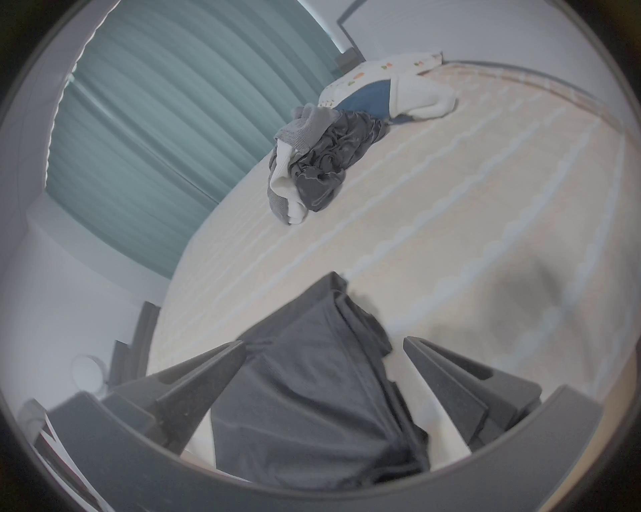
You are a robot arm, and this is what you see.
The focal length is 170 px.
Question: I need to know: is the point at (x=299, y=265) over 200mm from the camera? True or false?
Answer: True

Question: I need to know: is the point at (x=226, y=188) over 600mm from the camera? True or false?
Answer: True

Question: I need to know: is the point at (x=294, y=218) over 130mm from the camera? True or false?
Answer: True

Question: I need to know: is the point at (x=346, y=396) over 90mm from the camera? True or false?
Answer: True

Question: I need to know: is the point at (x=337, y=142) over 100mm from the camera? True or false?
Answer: True

